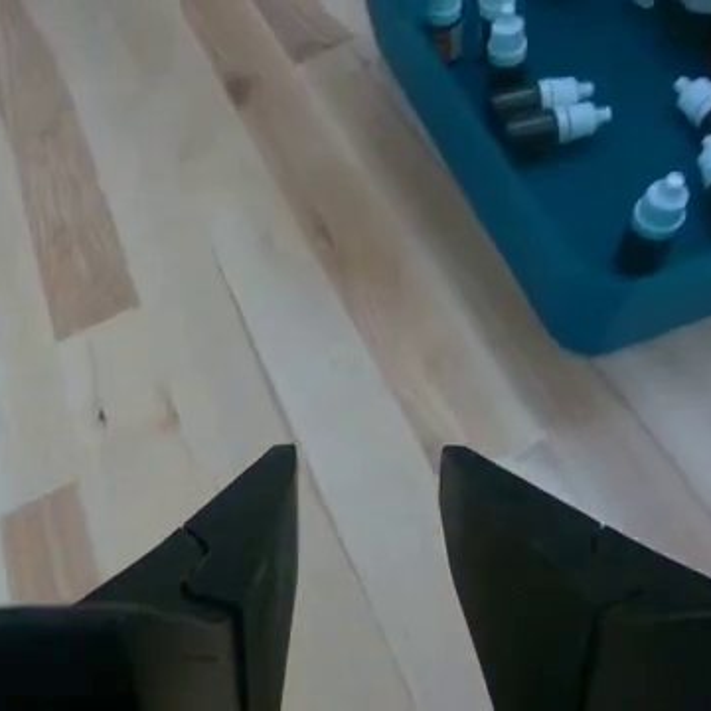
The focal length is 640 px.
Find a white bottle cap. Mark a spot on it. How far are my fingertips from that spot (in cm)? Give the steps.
Where the fingertips would meet: pixel (370, 469), depth ≈ 10.9 cm
White bottle cap: pixel (658, 216), depth ≈ 24.1 cm
Ahead = object depth − fingertip depth = 24.1 − 10.9 = 13.2 cm
Right of the fingertips ≈ 12.2 cm
Down from the fingertips ≈ -7.3 cm
Distance = √(ahead² + right² + down²) = √(13.2² + 12.2² + (-7.3)²) = 19.4 cm
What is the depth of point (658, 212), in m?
0.24
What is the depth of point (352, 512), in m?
0.25
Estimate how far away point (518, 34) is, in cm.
29.4
